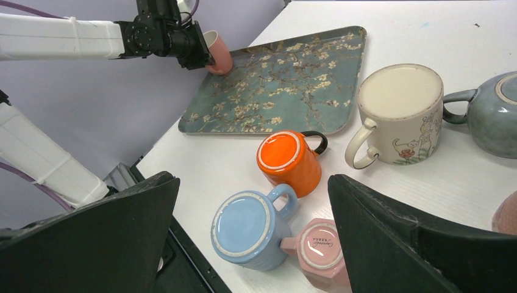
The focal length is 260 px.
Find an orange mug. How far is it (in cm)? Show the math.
Location: (288, 162)
Opposite edges: (256, 154), (320, 167)
Size in the image = √((320 - 256)² + (167 - 154)²) = 65 px
True size ≈ 10.6 cm
Depth = focal length × true size / size in the image = 260 × 10.6 / 65 = 42.4 cm
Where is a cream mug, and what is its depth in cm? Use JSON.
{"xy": [401, 91], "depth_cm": 33.8}
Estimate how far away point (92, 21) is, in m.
0.41
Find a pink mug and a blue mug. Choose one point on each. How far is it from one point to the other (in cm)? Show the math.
Pink mug: at (217, 48), depth ≈ 69.7 cm
Blue mug: at (250, 227), depth ≈ 35.7 cm
Difference across the image ≈ 37.9 cm
Depth difference = 69.7 - 35.7 = 34.0 cm
Total distance = √(difference across the image² + depth difference²) = √(37.9² + 34.0²) = 50.9 cm
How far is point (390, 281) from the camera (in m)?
0.08
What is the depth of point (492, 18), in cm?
46.6
